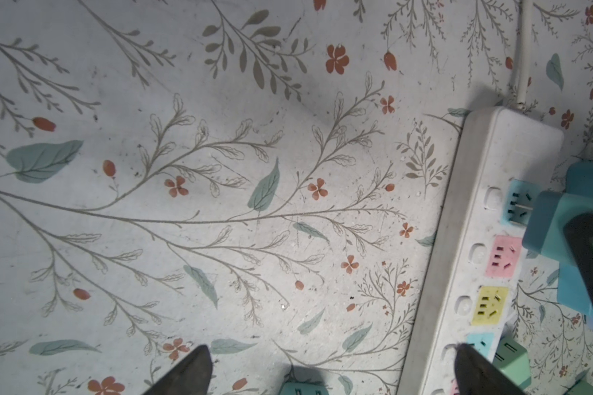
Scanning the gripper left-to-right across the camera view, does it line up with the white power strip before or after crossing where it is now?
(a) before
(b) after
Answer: (b)
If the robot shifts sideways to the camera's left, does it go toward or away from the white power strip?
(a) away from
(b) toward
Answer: (a)
